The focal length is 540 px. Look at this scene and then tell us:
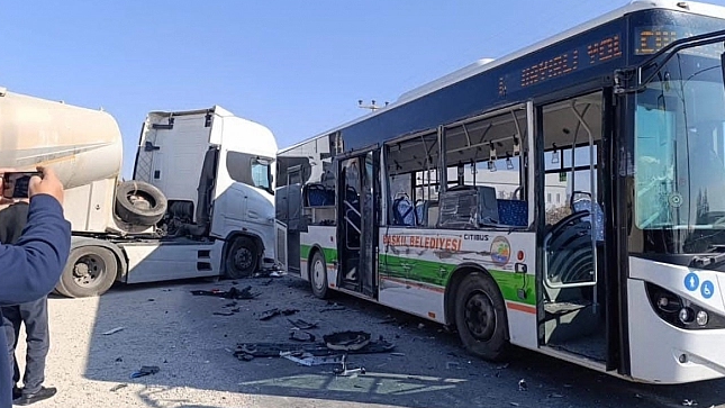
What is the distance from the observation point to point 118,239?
1150 cm

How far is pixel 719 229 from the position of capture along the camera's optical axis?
3943mm

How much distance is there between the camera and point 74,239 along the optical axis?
10485mm

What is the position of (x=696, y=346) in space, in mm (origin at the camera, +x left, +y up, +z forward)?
(-2294, -981, 3698)

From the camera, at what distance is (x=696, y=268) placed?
3.75 meters

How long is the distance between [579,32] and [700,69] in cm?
99

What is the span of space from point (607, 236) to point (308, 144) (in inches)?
282

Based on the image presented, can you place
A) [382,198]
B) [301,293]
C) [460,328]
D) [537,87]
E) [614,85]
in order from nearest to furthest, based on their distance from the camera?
[614,85] < [537,87] < [460,328] < [382,198] < [301,293]

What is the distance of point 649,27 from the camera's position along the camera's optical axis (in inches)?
157

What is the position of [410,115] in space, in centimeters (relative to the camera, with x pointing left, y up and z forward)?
(-62, 114, 697)

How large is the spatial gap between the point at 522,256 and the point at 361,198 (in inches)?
142

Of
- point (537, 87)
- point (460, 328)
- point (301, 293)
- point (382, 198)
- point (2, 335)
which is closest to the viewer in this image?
point (2, 335)

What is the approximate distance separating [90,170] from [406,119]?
6275 millimetres

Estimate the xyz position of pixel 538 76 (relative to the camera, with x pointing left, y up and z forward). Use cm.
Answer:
(-161, 116, 494)

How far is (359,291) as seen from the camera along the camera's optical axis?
860 centimetres

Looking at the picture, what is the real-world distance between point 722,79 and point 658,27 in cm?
60

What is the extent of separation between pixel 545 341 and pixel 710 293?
57.8 inches

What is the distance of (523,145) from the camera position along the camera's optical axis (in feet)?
17.3

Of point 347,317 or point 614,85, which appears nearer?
point 614,85

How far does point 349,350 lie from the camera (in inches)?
244

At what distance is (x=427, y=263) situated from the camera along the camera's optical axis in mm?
6561

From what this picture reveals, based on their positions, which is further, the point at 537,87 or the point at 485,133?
the point at 485,133

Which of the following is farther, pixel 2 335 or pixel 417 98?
pixel 417 98
